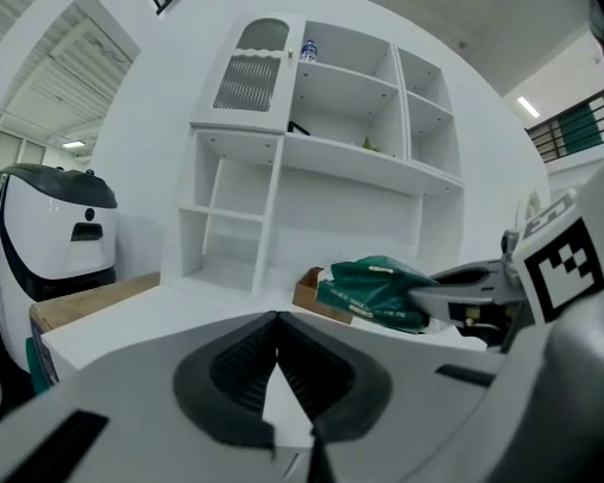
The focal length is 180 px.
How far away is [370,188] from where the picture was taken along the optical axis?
77.5 cm

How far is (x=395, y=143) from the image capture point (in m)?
0.56

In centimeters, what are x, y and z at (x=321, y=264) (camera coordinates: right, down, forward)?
(8.4, 9.9, 77.0)

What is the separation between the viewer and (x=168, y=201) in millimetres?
726

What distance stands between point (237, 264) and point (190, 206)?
12.83 inches

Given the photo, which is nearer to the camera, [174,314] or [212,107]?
[174,314]

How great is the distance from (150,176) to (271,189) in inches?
30.90

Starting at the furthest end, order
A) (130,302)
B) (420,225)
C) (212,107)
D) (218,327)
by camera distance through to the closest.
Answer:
(420,225)
(212,107)
(130,302)
(218,327)

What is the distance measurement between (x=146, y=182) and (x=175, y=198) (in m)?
0.57

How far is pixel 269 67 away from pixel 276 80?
2.75 inches

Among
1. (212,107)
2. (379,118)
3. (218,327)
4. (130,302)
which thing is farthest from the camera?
(379,118)

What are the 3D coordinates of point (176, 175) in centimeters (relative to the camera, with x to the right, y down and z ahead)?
(-62.0, -32.7, 72.3)

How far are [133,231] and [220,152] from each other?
680 mm

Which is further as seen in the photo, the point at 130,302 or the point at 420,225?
the point at 420,225

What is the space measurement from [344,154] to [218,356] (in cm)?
59.2

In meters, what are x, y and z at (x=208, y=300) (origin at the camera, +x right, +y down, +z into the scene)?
(-0.247, 0.165, 0.436)

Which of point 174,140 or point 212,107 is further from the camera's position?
point 174,140

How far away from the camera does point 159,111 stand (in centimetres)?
69.2

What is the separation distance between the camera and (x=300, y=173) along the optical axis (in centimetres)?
74.1

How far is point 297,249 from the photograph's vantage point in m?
0.76

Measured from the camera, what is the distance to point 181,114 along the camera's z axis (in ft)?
2.31

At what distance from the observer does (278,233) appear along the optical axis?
75.0 cm

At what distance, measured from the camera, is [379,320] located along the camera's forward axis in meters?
0.20
